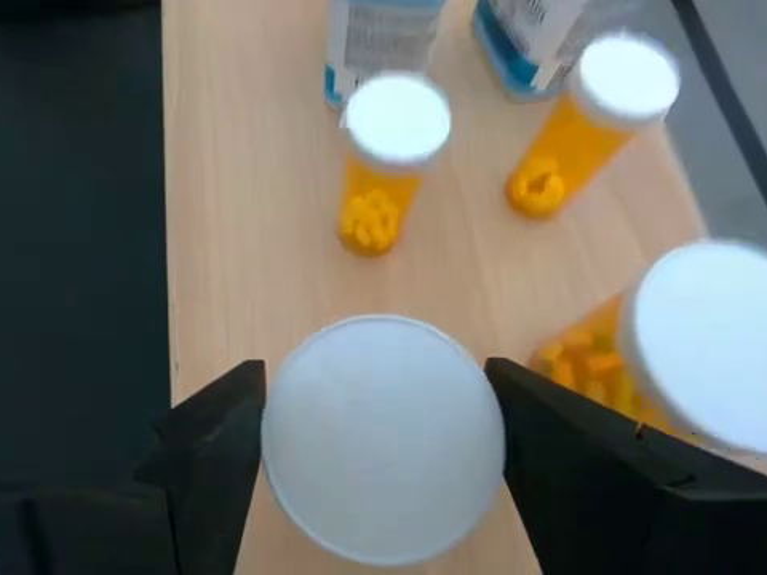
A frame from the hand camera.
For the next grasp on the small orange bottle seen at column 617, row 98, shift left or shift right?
Right
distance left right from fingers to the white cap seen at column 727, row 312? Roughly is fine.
Right by 8 cm
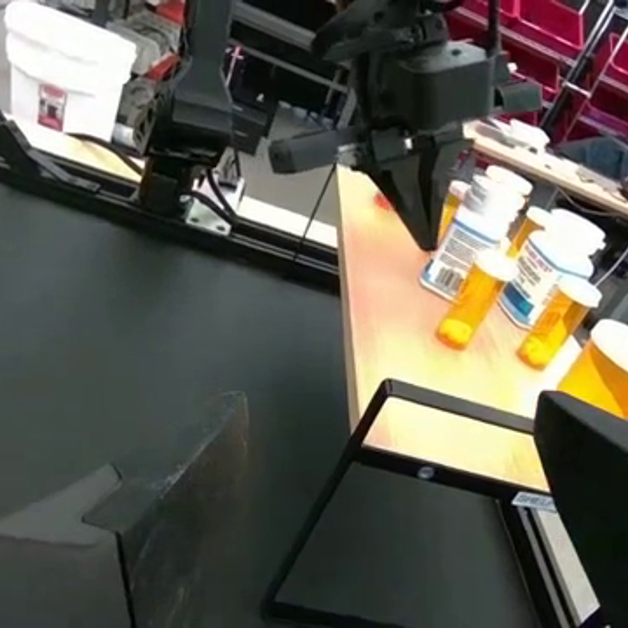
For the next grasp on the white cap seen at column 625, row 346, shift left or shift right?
Right
